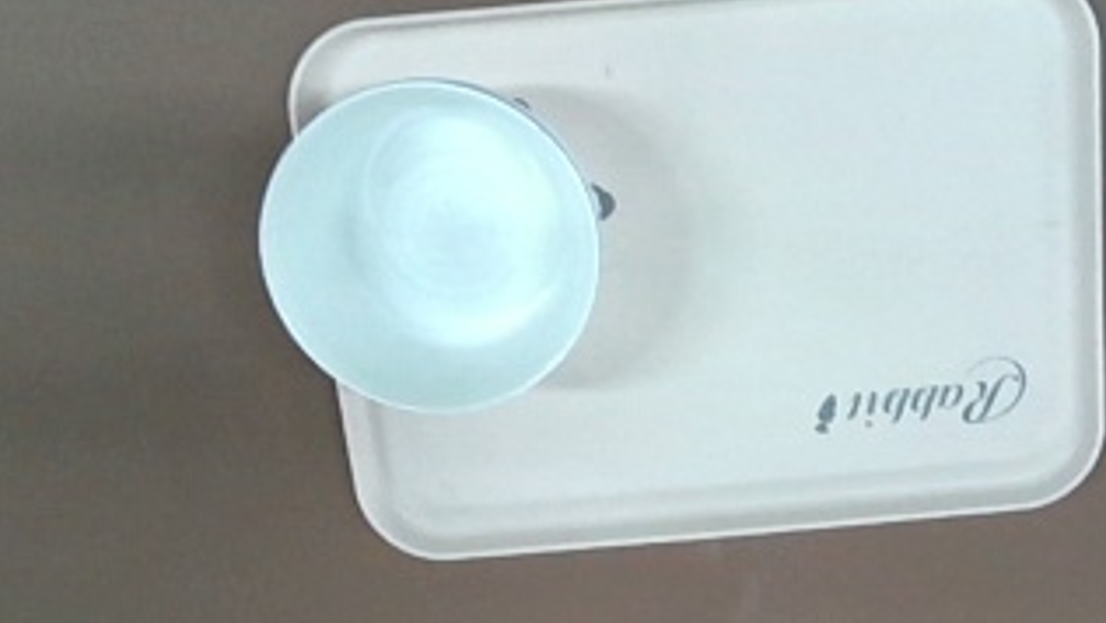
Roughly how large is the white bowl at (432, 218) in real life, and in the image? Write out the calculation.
Actual size ≈ 11.8 cm
Edges: (260, 246), (596, 246)
Size in the image = 596 - 260 = 336 px
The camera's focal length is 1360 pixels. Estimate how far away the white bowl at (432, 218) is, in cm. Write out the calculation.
Depth = focal length * actual size / size in the image = 1360 * 11.8 / 336 = 47.8 cm
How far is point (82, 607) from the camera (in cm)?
57.8
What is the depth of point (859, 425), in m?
0.557
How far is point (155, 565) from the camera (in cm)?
57.3
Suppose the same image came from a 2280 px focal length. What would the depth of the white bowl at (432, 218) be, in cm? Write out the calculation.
Depth = focal length * actual size / size in the image = 2280 * 11.8 / 336 = 80.1 cm
